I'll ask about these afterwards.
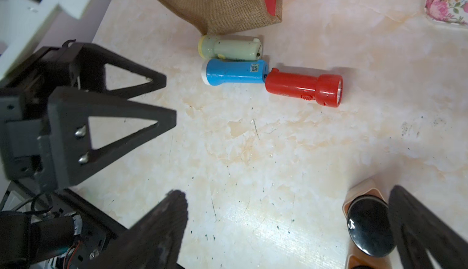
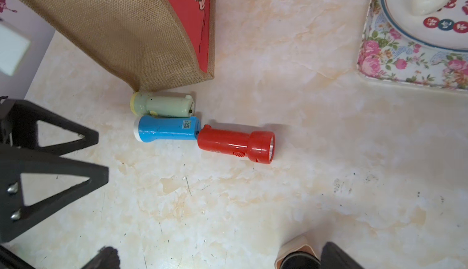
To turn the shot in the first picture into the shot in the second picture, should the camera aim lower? no
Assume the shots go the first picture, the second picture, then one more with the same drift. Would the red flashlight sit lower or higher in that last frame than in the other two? lower
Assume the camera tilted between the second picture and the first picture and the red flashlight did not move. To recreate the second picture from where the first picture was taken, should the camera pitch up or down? up
